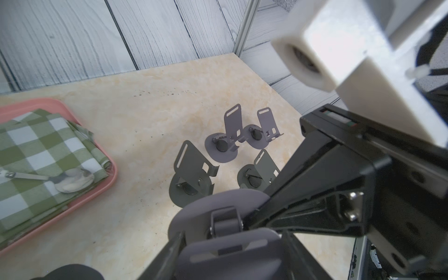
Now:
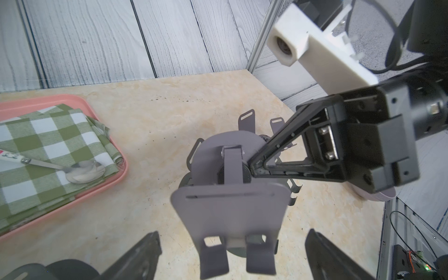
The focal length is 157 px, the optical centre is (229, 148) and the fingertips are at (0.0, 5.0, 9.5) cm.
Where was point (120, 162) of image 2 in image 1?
[108, 166]
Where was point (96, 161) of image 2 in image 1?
[83, 169]
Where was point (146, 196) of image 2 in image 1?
[138, 197]
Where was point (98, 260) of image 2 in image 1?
[98, 262]
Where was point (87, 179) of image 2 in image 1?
[77, 187]
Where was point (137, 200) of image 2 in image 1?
[129, 203]
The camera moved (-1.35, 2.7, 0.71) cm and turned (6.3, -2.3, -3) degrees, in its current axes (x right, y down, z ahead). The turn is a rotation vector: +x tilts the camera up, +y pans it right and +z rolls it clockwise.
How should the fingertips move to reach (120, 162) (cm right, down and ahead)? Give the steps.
Same point in image 1: (108, 166)
Lens distortion: small
Corrected for the turn = (108, 166) rotated by (-6.3, 2.3, 3) degrees = (115, 177)
Shift in y = 177 - 162 = 15 px
Pixels from centre = 177 - 148 = 29 px
Depth = (focal length * move down - pixels from centre * move ahead) / shift = (157 * 2.7 - 29 * 0.71) / 15 = (423.9 - 20.59) / 15 = 403.31 / 15 = 26.9 cm
Right of the camera ~ -18.8 cm
Down from the camera ~ 2.2 cm
Offset = (right, down, depth) - fingertips = (-18.8, 2.2, 26.9) - (0.0, 5.0, 9.5) = (-18.8, -2.8, 17.4) cm
If I closed now, would that point be between the fingertips? no
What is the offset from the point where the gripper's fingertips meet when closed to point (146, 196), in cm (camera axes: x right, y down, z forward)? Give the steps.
Same point in image 1: (138, 197)
Lens distortion: small
Corrected for the turn = (138, 197) rotated by (-6.3, 2.3, 3) degrees = (140, 210)
Shift in y = 210 - 196 = 14 px
Pixels from centre = 210 - 148 = 62 px
Depth = (focal length * move down - pixels from centre * move ahead) / shift = (157 * 2.7 - 62 * 0.71) / 14 = (423.9 - 44.02) / 14 = 379.88 / 14 = 27.1 cm
Right of the camera ~ -14.4 cm
Down from the camera ~ 7.8 cm
Offset = (right, down, depth) - fingertips = (-14.4, 7.8, 27.1) - (0.0, 5.0, 9.5) = (-14.4, 2.8, 17.6) cm
If I closed now, would that point be between the fingertips? no
